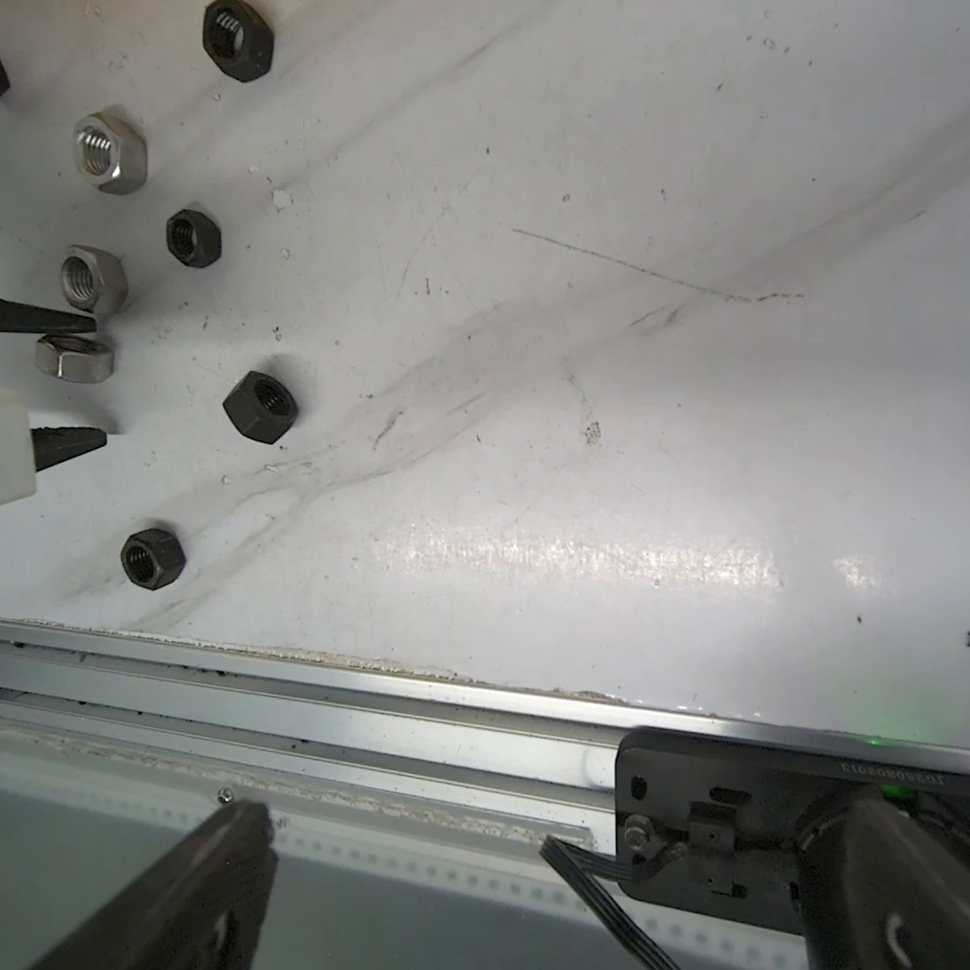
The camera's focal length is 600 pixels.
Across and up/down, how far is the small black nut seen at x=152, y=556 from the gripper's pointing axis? It's 18.8 cm to the left and 5.6 cm down.
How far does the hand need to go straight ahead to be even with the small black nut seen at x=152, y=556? 16.8 cm.
